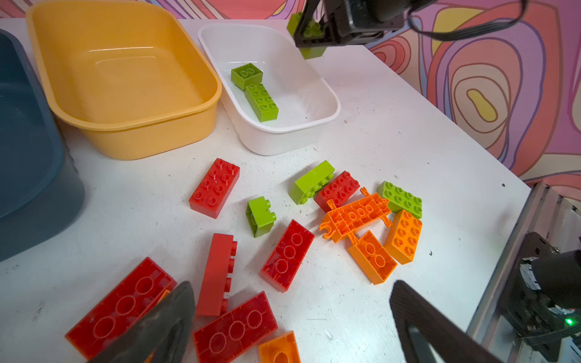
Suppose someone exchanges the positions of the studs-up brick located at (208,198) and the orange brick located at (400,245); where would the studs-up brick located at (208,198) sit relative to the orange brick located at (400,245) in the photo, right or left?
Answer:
Right
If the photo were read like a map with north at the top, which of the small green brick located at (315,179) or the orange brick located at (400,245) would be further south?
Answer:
The orange brick
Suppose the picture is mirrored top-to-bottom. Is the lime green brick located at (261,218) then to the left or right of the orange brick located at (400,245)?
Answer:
Left
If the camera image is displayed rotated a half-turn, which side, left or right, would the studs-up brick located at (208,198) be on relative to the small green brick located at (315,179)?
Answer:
Right
